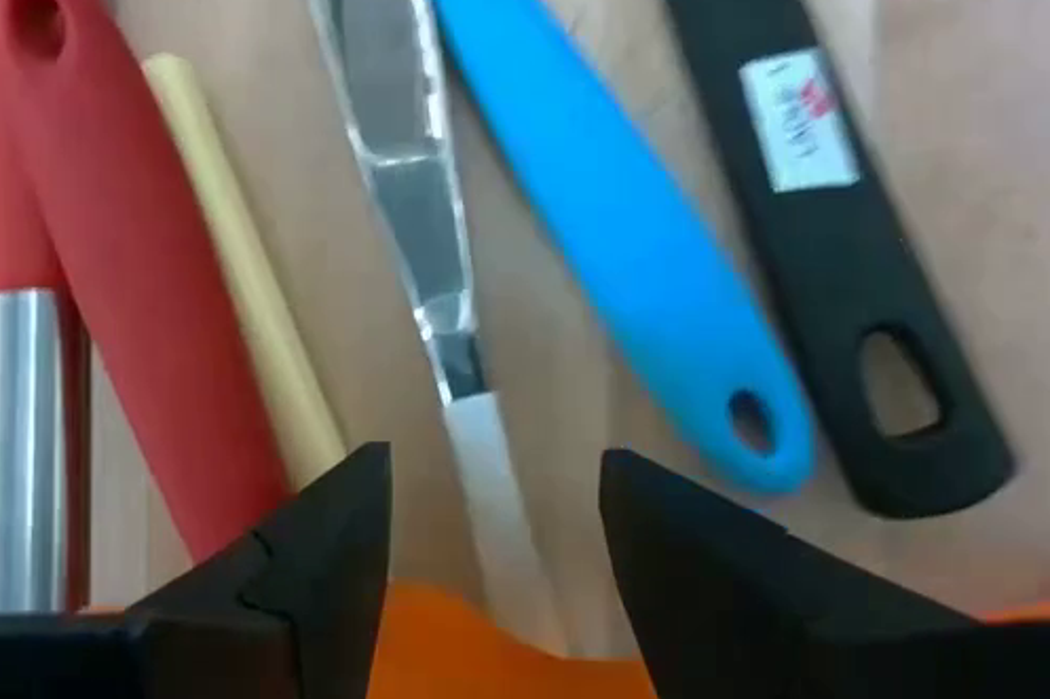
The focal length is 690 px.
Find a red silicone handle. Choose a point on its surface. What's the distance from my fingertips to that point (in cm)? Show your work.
Where the fingertips would meet: at (498, 474), depth ≈ 11.0 cm
Red silicone handle: at (87, 129), depth ≈ 10.7 cm
Ahead = object depth − fingertip depth = 10.7 − 11.0 = -0.3 cm
Right of the fingertips ≈ -6.5 cm
Down from the fingertips ≈ -5.4 cm
Straight-line distance = √(ahead² + right² + down²) = √((-0.3)² + (-6.5)² + (-5.4)²) = 8.5 cm
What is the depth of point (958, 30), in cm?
11.8
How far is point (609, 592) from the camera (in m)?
0.124
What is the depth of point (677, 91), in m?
0.123
